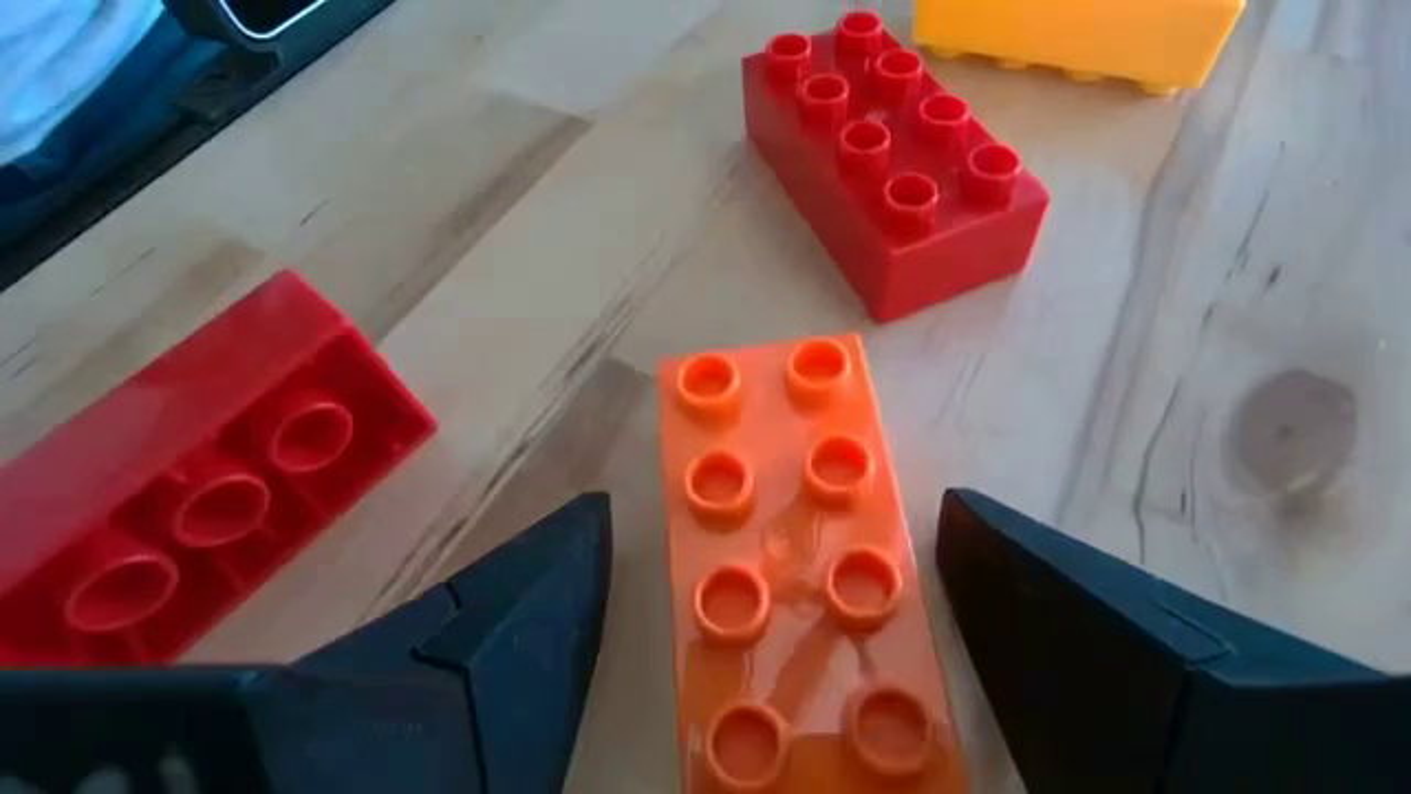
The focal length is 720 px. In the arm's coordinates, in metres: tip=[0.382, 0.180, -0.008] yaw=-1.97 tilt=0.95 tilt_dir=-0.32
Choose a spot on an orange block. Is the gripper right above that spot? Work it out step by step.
Orange block: pixel (805, 561)
Where the gripper would land: (787, 520)
Offset right in the picture ≈ 0.002 m
Offset up in the picture ≈ -0.011 m
Picture right, in the arm's axes = (cos(yaw), sin(yaw)) = (cos(-1.97), sin(-1.97)) = (-0.389, -0.921)
Picture up, in the arm's axes = (-sin(yaw), cos(yaw)) = (0.921, -0.389)
Move = offset right × picture right + offset up × picture up = 0.002 × (-0.389, -0.921) + (-0.011) × (0.921, -0.389) = (-0.011, 0.002) m
New position = tip + move = (0.382, 0.180) + (-0.011, 0.002) = (0.371, 0.182) m
Distance to move = √((-0.011)² + 0.002²) = 0.011 m
Lined up (within 0.02 m)? 0.011 < 0.02, so yes
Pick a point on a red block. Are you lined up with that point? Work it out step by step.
Red block: pixel (896, 144)
Where the gripper would land: (787, 520)
Offset right in the picture ≈ 0.023 m
Offset up in the picture ≈ 0.066 m
Picture right, in the arm's axes = (cos(yaw), sin(yaw)) = (cos(-1.97), sin(-1.97)) = (-0.389, -0.921)
Picture up, in the arm's axes = (-sin(yaw), cos(yaw)) = (0.921, -0.389)
Move = offset right × picture right + offset up × picture up = 0.023 × (-0.389, -0.921) + 0.066 × (0.921, -0.389) = (0.052, -0.047) m
New position = tip + move = (0.382, 0.180) + (0.052, -0.047) = (0.434, 0.133) m
Distance to move = √(0.052² + (-0.047)²) = 0.070 m
Lined up (within 0.02 m)? 0.070 ≥ 0.02, so no
